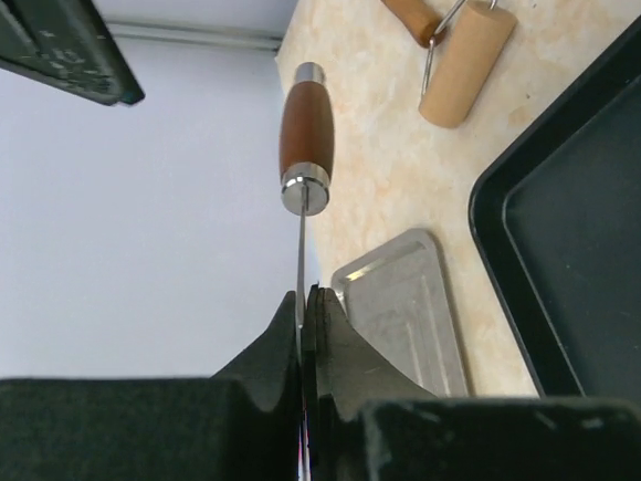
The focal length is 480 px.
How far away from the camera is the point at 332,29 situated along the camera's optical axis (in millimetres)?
651

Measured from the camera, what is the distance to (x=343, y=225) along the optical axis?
25.85 inches

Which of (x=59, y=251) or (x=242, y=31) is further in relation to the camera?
(x=242, y=31)

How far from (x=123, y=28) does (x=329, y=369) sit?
85.4 centimetres

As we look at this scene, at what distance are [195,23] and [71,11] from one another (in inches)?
27.98

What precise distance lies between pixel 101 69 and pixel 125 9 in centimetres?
68.4

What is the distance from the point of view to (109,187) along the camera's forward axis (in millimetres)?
699

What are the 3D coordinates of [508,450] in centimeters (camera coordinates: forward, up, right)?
(3.2, -1.4, 1.3)

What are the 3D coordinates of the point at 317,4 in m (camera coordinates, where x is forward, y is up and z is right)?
(0.693, 0.343, -0.004)

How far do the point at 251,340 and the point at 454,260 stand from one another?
35.2cm

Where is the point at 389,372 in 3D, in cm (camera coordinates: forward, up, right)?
(8.9, -2.4, 1.3)

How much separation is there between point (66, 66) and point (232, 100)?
666mm

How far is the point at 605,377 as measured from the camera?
31.6cm

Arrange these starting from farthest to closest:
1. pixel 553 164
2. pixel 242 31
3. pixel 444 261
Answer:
pixel 242 31, pixel 444 261, pixel 553 164

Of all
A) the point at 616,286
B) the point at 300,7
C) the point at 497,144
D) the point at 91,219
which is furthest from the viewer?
the point at 300,7

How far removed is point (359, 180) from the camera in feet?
1.99

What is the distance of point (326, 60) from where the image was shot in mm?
677

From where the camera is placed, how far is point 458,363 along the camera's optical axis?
0.44m

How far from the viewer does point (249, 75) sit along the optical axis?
34.04 inches

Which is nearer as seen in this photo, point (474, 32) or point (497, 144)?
point (474, 32)

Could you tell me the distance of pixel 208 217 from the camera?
736mm

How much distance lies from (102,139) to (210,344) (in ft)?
1.16
